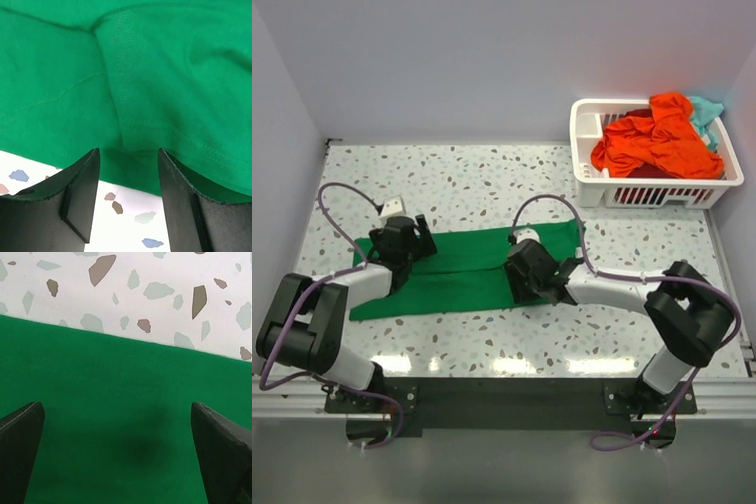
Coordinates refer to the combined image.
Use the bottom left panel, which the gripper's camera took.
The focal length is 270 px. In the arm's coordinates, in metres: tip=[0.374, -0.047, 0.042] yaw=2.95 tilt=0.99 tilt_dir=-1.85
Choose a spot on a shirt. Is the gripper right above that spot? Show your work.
Shirt: at (113, 383)
Going straight down, the gripper lands at: (112, 407)
Offset right in the image ≈ 0.000 m
Offset up in the image ≈ 0.016 m
Image right, in the arm's axes = (cos(yaw), sin(yaw)) = (cos(2.95), sin(2.95)) = (-0.982, 0.190)
Image up, in the arm's axes = (-sin(yaw), cos(yaw)) = (-0.190, -0.982)
Move = offset right · image right + offset up · image up = 0.000 · (-0.982, 0.190) + 0.016 · (-0.190, -0.982) = (-0.003, -0.016) m
Goal = tip + move = (0.374, -0.047) + (-0.003, -0.016) = (0.371, -0.063) m
Distance to move = √((-0.003)² + (-0.016)²) = 0.016 m
Lined up (within 0.02 m)? 0.016 < 0.02, so yes
